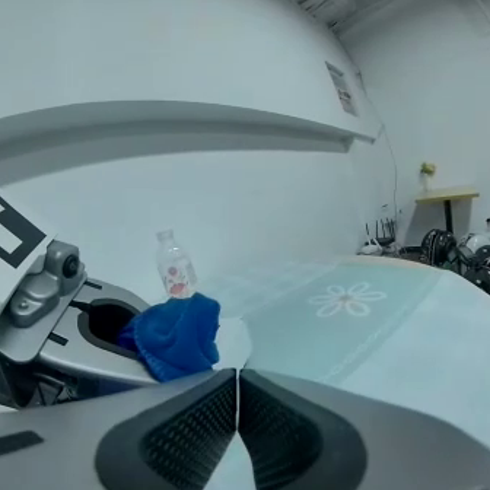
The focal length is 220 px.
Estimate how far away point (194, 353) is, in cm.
13.3
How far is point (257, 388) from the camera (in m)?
0.089
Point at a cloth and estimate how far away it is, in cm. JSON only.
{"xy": [171, 337], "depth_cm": 12.9}
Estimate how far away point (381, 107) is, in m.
2.009
